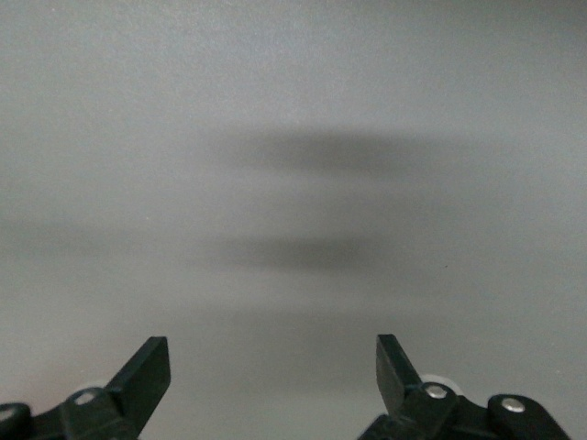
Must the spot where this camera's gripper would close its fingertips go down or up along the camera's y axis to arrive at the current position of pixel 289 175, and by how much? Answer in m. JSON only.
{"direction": "up", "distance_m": 0.104}

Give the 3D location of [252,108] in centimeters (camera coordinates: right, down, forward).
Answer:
(-3.5, -9.3, 28.7)

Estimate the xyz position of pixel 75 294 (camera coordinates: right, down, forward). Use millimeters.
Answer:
(-218, 70, 349)

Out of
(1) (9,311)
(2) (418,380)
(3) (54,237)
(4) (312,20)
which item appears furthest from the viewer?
(1) (9,311)

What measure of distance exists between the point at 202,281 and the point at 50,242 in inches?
5.64

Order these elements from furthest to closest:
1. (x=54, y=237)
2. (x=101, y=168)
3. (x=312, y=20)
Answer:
1. (x=54, y=237)
2. (x=101, y=168)
3. (x=312, y=20)

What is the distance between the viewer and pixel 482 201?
32.0 centimetres

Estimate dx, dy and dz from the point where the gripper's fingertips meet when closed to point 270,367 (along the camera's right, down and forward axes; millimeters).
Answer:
(-18, 94, 223)

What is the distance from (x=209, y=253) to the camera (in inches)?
13.18

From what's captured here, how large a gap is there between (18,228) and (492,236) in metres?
0.439

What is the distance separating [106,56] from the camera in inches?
10.67

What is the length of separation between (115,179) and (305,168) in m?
0.166

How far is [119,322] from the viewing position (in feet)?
1.187

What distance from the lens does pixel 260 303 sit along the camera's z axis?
356mm

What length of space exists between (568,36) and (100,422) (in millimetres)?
373

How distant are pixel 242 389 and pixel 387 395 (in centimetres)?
30.8

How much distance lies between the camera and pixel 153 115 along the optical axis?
0.944 feet

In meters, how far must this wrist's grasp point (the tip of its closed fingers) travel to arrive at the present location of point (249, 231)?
0.175

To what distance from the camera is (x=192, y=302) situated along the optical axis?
35.4cm

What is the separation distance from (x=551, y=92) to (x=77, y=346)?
506 mm

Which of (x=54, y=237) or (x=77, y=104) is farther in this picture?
(x=54, y=237)

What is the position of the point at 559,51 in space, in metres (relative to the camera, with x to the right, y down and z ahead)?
(0.205, -0.135, 0.276)

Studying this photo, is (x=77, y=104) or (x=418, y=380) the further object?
(x=77, y=104)

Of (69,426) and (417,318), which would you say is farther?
(417,318)

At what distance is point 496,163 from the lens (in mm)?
307

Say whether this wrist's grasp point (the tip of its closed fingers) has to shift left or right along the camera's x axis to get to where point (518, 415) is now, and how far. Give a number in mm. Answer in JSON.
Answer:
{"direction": "right", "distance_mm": 68}

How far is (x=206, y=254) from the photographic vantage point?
33.5 cm
